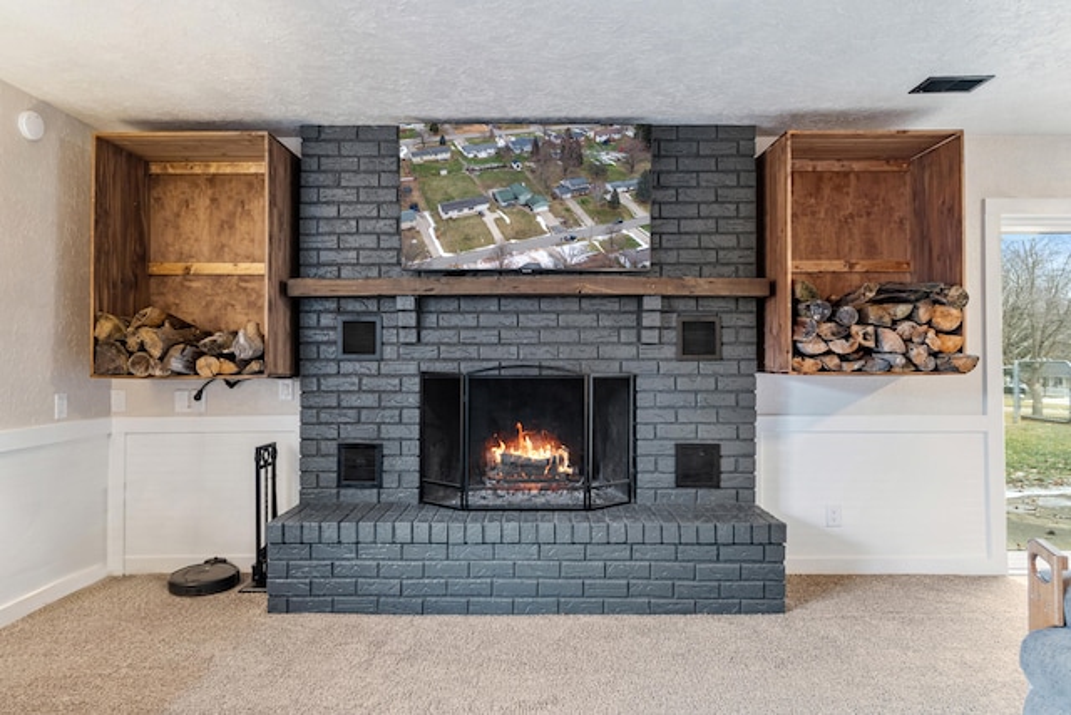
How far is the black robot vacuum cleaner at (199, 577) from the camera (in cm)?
310.9
